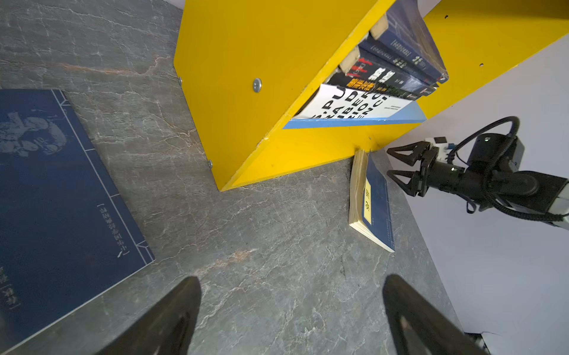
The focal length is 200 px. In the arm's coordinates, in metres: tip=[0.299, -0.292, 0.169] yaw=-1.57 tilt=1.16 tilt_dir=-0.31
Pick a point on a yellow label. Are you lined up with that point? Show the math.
Yellow label: pixel (368, 186)
Where the gripper would land if it went straight down: (196, 305)
Offset right in the image ≈ 0.303 m
Offset up in the image ≈ 0.212 m
Image right, in the arm's axes = (cos(yaw), sin(yaw)) = (cos(-1.57), sin(-1.57)) = (0.001, -1.000)
Image up, in the arm's axes = (-sin(yaw), cos(yaw)) = (1.000, 0.001)
Move = offset right × image right + offset up × image up = 0.303 × (0.001, -1.000) + 0.212 × (1.000, 0.001) = (0.212, -0.303) m
Target = tip + move = (0.299, -0.292) + (0.212, -0.303) = (0.511, -0.595) m
Distance to move = √(0.212² + (-0.303)²) = 0.370 m
Lined up (within 0.02 m)? 0.370 ≥ 0.02, so no
